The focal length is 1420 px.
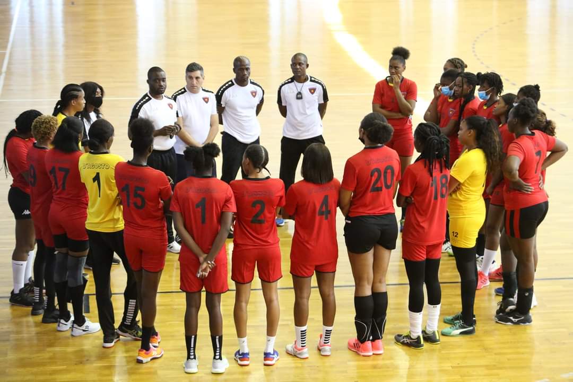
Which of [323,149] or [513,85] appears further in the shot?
[513,85]

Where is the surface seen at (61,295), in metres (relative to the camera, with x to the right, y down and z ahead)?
(-1.83, 0.85, 11.50)

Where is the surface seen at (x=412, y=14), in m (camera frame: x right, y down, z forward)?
(3.48, -4.87, 39.12)

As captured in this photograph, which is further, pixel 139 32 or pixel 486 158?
pixel 139 32

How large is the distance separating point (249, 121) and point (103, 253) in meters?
5.42

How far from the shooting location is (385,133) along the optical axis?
1030 cm

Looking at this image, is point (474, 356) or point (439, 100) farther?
point (439, 100)

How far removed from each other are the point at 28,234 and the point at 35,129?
1408mm

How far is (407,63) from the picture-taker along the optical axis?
30.7 m

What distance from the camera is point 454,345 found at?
11320 millimetres

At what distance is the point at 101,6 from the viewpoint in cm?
4009

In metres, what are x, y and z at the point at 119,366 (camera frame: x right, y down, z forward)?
(-1.26, 1.32, 10.67)

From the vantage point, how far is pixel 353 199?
34.5ft

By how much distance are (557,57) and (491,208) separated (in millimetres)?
20013

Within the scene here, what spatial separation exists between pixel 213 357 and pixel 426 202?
1975 mm

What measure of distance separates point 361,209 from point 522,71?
2025 cm

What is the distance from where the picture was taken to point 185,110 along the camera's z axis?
1520cm

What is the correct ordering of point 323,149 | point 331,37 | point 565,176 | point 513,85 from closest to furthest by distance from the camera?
point 323,149, point 565,176, point 513,85, point 331,37

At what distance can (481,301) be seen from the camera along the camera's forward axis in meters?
12.9

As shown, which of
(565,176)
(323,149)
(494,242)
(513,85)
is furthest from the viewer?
(513,85)

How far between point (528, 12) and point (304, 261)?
102 feet

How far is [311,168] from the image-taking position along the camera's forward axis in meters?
10.1

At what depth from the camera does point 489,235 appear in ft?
42.4
